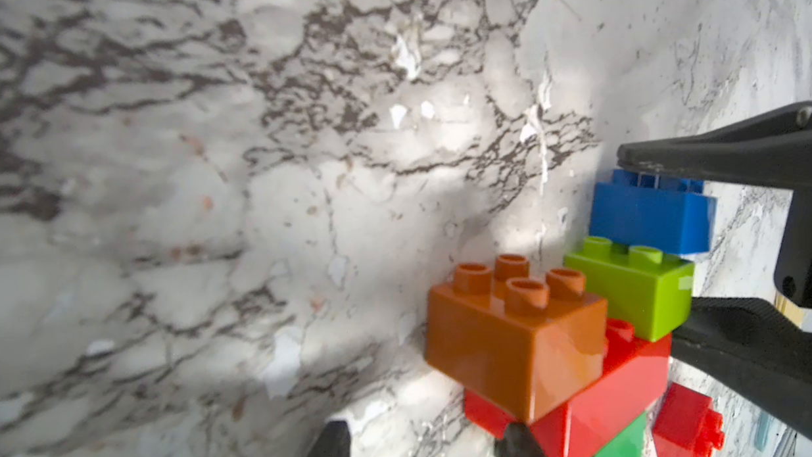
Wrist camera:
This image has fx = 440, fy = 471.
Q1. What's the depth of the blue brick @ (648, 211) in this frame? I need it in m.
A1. 0.143 m

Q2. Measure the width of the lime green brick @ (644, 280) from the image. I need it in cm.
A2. 2.2 cm

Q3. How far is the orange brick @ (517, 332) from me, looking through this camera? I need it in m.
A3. 0.090 m

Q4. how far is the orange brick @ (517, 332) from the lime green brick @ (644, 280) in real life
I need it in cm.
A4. 6.0 cm

